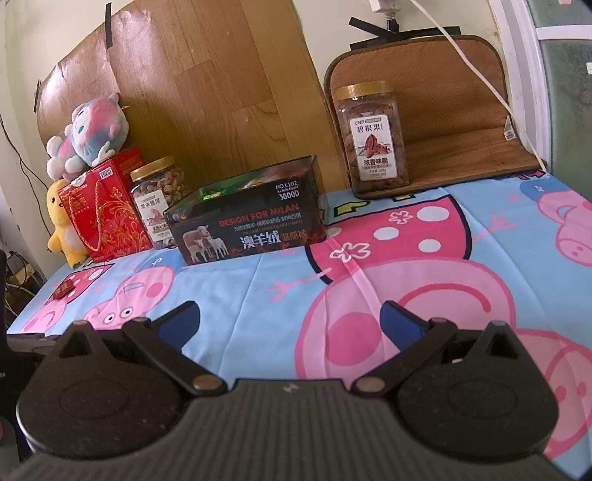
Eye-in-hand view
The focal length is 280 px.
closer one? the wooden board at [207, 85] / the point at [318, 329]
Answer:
The point at [318, 329].
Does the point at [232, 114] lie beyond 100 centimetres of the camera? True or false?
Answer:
False.
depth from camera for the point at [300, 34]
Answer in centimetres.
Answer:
37.4 centimetres.
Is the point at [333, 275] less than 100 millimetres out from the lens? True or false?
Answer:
False.
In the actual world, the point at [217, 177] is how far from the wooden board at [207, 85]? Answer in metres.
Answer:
0.183 metres.
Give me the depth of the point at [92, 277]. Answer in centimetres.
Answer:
42.4 centimetres.
